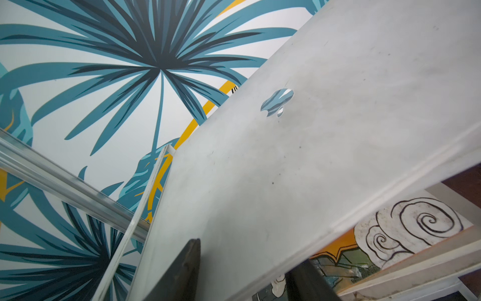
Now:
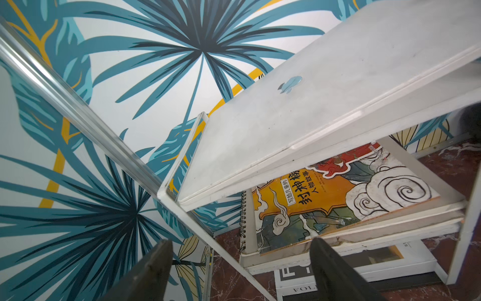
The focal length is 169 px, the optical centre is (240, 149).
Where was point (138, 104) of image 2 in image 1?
[94, 137]
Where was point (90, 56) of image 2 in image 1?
[20, 90]
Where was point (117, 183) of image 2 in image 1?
[80, 232]
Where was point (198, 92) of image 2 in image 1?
[164, 115]
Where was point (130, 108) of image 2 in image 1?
[84, 143]
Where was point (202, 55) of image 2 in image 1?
[161, 73]
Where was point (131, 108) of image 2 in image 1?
[86, 143]
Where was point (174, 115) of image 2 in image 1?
[140, 144]
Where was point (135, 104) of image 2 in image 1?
[90, 138]
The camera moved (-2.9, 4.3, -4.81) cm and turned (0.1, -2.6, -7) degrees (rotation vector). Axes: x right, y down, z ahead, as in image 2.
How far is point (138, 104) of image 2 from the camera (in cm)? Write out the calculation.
Same point in image 1: (94, 137)
Lens distortion: small
Without the rotation = (94, 137) rotated by (-0.1, 2.6, 7) degrees = (109, 121)
Disparity in x = 109 − 138 = -29 px
Pixels from centre = 109 − 240 = -131 px
Depth = (focal length × move right − pixels from centre × move ahead) ÷ disparity = (169 × (-2.9) − (-131) × (-4.81)) ÷ (-29) = (-490.1 − 630.11) ÷ (-29) = -1120.21 ÷ (-29) = 38.6 cm
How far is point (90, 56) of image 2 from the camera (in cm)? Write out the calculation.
Same point in image 1: (20, 90)
Lens distortion: small, but non-square pixels can throw off triangulation
Depth ≈ 33.2 cm
